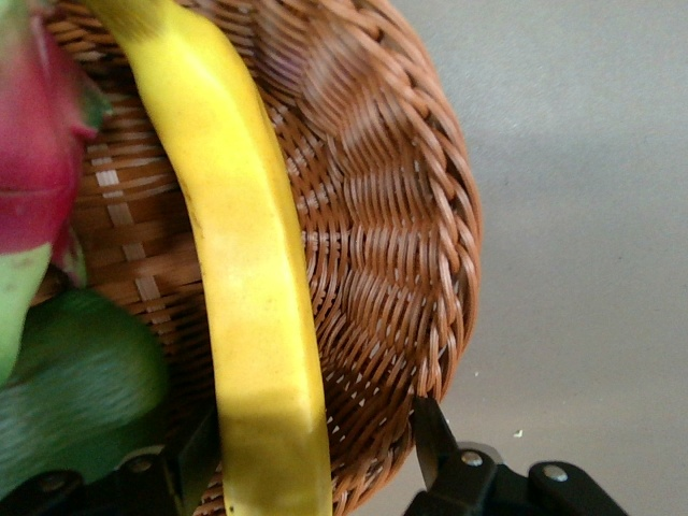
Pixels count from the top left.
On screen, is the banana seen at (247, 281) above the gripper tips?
yes
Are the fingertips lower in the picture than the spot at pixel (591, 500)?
no
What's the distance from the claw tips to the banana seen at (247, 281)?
66 millimeters
